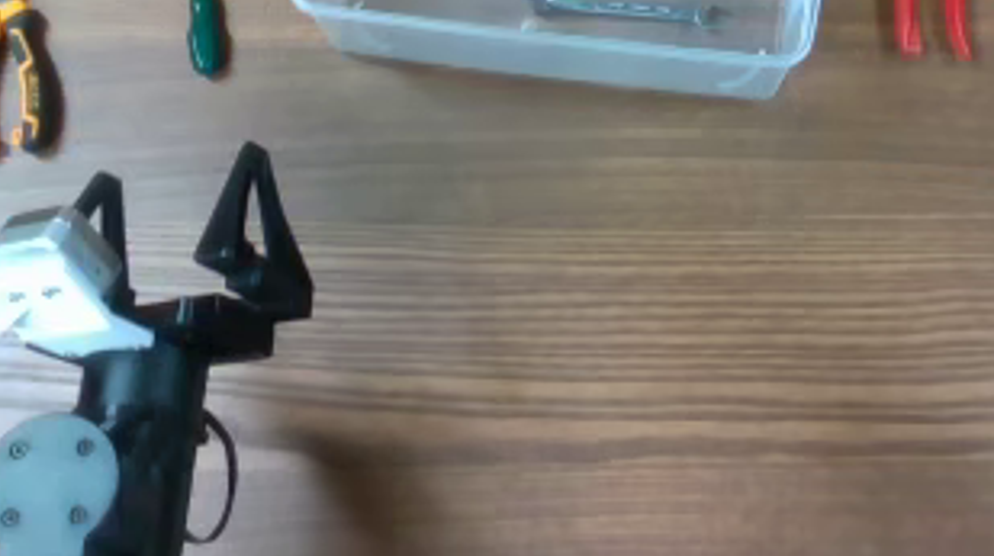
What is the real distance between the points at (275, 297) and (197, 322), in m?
0.041
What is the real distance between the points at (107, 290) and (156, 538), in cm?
11.8
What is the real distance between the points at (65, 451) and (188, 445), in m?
0.096
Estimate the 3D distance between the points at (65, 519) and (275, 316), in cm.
16.4
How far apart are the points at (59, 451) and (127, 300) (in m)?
0.119
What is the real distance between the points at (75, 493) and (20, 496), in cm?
2.2
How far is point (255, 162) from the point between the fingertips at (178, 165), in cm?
5.3
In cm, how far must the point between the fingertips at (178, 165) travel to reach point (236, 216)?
8.2
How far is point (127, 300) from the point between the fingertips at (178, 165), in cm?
8.2
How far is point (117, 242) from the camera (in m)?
0.770
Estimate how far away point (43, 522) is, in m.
0.580
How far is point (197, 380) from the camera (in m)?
0.696
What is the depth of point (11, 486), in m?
0.586
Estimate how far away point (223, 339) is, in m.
0.690
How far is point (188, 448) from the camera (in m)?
0.682
